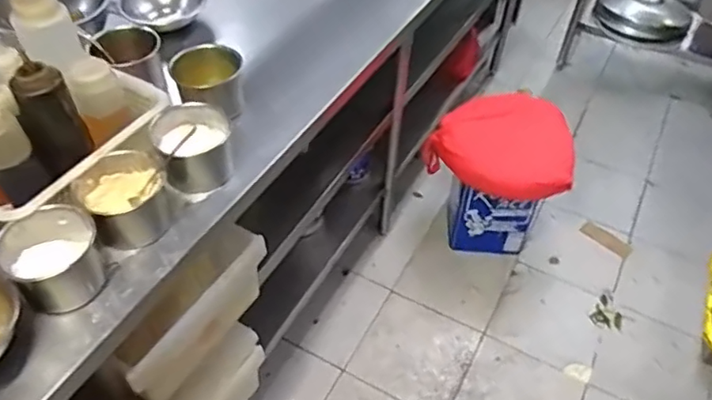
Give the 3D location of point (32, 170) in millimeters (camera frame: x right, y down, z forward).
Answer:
(-459, -42, 819)

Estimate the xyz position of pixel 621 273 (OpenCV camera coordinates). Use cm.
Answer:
(87.0, 24.2, 189.4)

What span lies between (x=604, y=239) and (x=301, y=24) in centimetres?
130.4

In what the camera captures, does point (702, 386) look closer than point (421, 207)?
Yes

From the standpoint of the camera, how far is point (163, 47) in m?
1.094

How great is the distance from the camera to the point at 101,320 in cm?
78.3

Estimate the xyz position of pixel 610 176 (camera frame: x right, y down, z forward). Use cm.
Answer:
(101.1, -9.3, 229.8)

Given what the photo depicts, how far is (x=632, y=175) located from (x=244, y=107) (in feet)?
5.884

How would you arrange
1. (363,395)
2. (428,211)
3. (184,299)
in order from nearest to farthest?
(184,299), (363,395), (428,211)

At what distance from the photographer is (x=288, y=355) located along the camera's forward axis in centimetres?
166.4

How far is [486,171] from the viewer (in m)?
1.706

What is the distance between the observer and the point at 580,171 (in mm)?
2323

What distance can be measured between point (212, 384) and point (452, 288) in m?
0.958

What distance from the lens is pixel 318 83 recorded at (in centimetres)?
114.7

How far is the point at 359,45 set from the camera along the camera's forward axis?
1196 millimetres

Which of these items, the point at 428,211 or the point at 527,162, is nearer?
the point at 527,162

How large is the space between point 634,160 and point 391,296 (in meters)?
1.238

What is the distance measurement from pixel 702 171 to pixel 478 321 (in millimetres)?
1205

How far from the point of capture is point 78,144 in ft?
3.216

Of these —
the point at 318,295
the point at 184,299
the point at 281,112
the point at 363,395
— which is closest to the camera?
the point at 184,299

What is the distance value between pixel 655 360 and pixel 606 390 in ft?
0.645

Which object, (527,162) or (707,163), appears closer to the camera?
(527,162)

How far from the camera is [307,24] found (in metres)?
1.359
